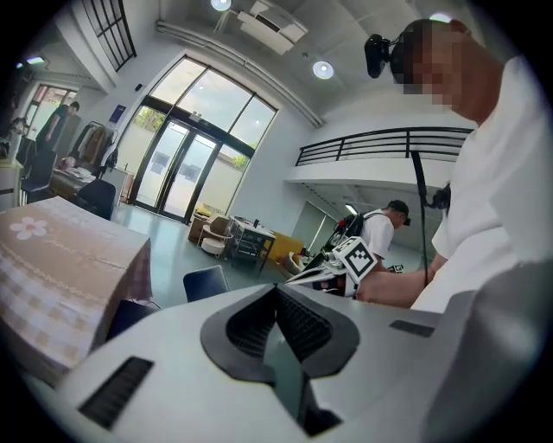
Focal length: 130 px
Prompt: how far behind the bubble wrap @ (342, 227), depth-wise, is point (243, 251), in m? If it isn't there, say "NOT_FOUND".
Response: NOT_FOUND

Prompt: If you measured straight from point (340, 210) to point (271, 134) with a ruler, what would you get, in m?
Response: 4.04

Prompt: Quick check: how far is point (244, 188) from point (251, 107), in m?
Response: 2.59

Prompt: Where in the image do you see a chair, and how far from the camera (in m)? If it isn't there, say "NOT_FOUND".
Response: (205, 281), 0.52 m

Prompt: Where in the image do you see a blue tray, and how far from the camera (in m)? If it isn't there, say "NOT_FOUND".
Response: NOT_FOUND

